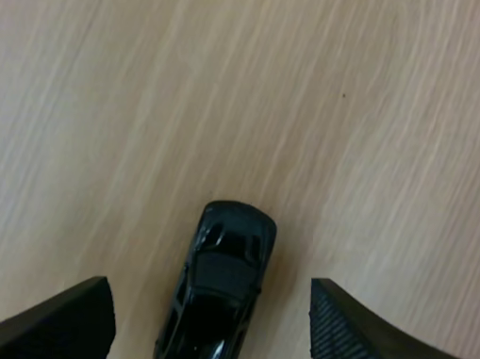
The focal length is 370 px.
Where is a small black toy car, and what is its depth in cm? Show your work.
Pixel: (215, 302)
Endpoints: (176, 290), (251, 316)
Span in pixels = sqrt((251 - 176)^2 + (316 - 290)^2) = 79 px
True span ≈ 2.7 cm
Distance from the camera = focal length * true span / span in pixels = 370 * 2.7 / 79 = 12.6 cm
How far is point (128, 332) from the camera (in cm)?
13.9
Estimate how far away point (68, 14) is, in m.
0.136
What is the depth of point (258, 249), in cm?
12.5
